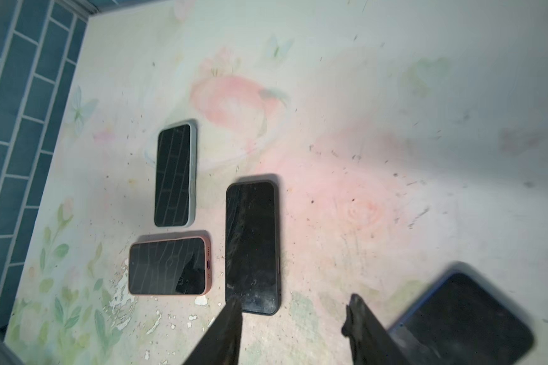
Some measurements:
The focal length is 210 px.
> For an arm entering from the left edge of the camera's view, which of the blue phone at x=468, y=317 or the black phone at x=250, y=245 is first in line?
the black phone
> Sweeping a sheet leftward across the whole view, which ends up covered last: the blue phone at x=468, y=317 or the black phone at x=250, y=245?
the black phone
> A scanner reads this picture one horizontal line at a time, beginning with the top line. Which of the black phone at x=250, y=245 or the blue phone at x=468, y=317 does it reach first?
the black phone
